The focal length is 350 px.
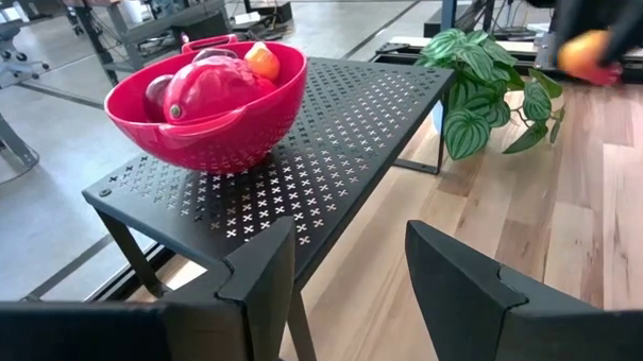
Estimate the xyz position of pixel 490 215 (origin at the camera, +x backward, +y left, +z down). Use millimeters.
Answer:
(-388, -191, 39)

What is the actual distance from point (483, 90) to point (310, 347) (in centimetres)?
35.4

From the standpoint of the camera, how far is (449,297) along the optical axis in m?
0.078

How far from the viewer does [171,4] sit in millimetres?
3466

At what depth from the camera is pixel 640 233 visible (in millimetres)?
341

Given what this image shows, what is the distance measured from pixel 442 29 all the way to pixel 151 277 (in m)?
1.822

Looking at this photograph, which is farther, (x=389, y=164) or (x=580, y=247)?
(x=580, y=247)

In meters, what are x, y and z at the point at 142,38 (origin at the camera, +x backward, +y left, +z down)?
(-3.169, 1.658, -1.318)

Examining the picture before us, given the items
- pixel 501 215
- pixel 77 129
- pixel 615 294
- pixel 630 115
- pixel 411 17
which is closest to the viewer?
pixel 615 294

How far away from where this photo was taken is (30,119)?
3.138 meters

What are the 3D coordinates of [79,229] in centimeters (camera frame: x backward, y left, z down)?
(-178.9, 127.2, 26.0)

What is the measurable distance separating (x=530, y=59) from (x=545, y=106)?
29.7 cm

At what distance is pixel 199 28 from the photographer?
3561 millimetres

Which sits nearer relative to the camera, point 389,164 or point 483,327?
point 483,327

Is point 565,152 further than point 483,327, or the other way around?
point 565,152

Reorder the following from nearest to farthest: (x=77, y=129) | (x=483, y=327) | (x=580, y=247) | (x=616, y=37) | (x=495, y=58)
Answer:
(x=483, y=327) < (x=616, y=37) < (x=580, y=247) < (x=495, y=58) < (x=77, y=129)

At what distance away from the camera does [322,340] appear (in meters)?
0.303

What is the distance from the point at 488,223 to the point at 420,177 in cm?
10.8

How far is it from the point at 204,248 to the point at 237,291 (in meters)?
0.171

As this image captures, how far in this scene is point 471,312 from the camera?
0.226 feet

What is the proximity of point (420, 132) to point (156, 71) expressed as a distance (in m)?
0.386

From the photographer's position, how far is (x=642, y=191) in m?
0.383

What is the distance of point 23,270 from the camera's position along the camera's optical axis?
5.278 feet
